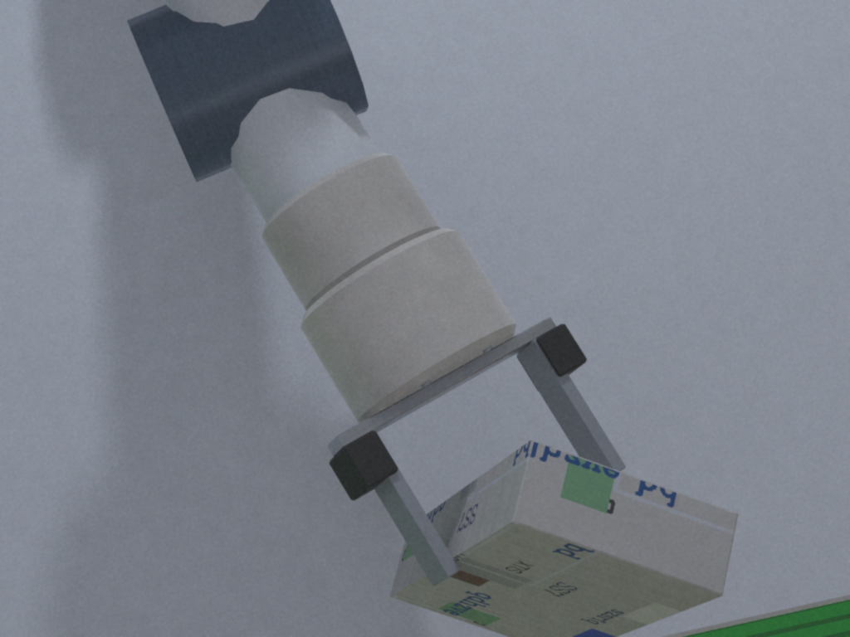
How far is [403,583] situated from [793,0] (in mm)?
401

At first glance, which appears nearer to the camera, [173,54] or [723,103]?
[173,54]

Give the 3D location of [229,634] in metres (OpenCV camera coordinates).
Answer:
(-0.101, 0.163, 0.920)

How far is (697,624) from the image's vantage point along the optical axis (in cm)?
91.9

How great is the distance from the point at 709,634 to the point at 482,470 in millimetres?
759

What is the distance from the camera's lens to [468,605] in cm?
83.1

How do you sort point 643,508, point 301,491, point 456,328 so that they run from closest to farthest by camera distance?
point 643,508 → point 456,328 → point 301,491

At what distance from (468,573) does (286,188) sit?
0.188 m

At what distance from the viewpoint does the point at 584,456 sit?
0.822 m

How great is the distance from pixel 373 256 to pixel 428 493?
0.652 ft

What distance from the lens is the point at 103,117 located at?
3.222ft

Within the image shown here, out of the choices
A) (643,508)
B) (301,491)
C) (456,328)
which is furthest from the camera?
(301,491)

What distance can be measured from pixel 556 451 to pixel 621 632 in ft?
0.431

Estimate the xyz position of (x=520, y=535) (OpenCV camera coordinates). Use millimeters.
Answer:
(38, 87, 715)

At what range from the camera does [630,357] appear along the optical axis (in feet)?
3.117

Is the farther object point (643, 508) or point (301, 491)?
point (301, 491)

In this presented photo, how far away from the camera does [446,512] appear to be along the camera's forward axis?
31.78 inches

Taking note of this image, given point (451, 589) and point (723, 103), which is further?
point (723, 103)

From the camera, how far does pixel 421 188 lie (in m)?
0.971

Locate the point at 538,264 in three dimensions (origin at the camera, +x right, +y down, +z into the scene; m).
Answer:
(0.061, -0.029, 0.962)

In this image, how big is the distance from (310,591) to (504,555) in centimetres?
20.6

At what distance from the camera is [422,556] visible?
78.0 cm

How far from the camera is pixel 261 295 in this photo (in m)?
0.959
